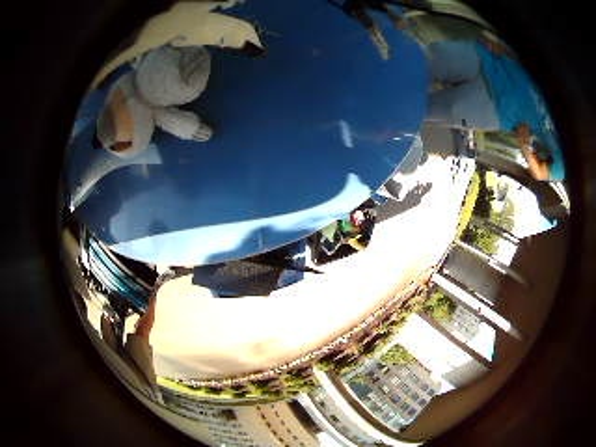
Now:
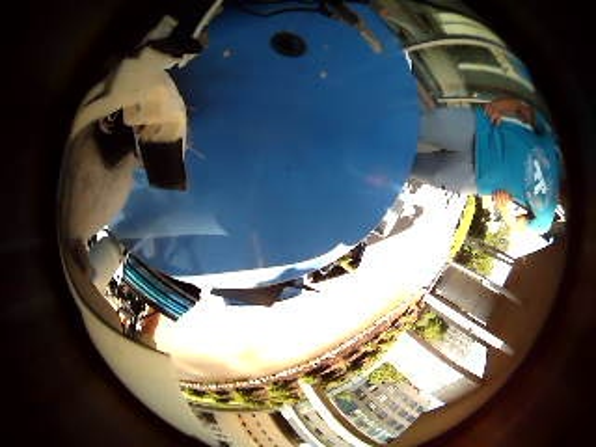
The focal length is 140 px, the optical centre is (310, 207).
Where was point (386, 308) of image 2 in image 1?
[395, 288]
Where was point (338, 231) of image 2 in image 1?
[340, 160]
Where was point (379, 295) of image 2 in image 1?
[388, 275]
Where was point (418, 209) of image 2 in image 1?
[424, 186]
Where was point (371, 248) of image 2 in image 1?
[380, 226]
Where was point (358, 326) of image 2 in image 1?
[369, 309]
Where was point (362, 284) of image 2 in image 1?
[370, 263]
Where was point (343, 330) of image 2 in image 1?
[354, 313]
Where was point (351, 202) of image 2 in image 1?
[356, 112]
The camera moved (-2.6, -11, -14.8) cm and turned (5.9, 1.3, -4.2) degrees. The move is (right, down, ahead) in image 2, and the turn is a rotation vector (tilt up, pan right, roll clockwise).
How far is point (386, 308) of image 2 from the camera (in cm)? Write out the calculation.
Same point in image 1: (395, 288)
Lens distortion: too large to triangulate
Depth by eye ≈ 363.1 cm
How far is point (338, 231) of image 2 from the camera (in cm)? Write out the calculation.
Same point in image 1: (340, 160)
Lens distortion: small
With the camera's turn undone = (340, 160) rotated by (-5.9, -1.3, 4.2) degrees = (339, 178)
Shift in y = 178 − 231 = -53 px
Pixels from centre = 178 − 207 = -29 px
Depth = (focal length × move down − pixels from centre × move ahead) / shift = (140 × (-11) − (-29) × (-14.8)) / (-53) = (-1540 − 429.2) / (-53) = -1969.2 / (-53) = 37.2 cm
